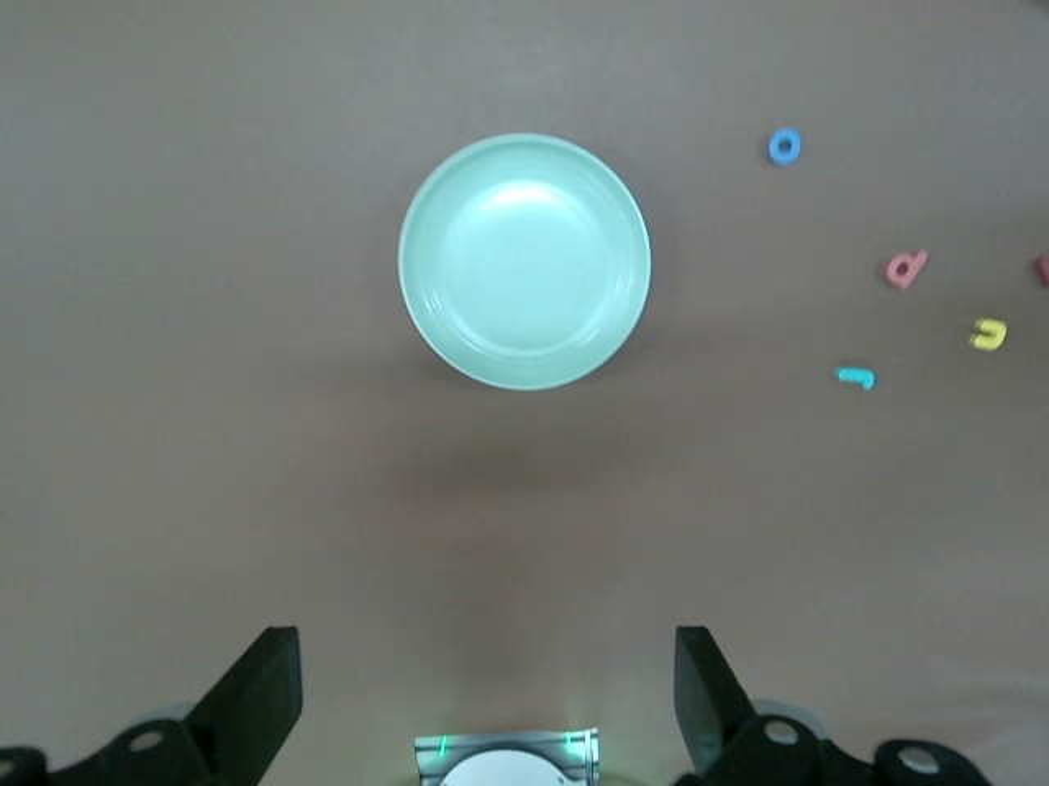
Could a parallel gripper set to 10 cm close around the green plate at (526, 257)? no
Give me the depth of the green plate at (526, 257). 51.8 cm
